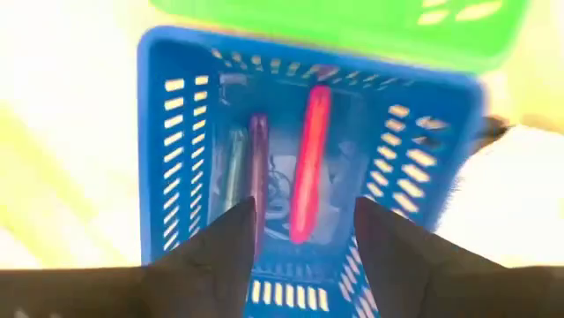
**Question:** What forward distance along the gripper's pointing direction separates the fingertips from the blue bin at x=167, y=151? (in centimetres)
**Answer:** 1.0 cm

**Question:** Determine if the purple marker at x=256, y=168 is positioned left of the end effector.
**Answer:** Yes

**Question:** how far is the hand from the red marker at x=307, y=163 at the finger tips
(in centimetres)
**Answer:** 4.6 cm

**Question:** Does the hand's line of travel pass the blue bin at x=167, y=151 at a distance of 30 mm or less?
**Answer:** No

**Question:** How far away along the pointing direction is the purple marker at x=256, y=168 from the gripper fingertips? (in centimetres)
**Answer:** 4.9 cm

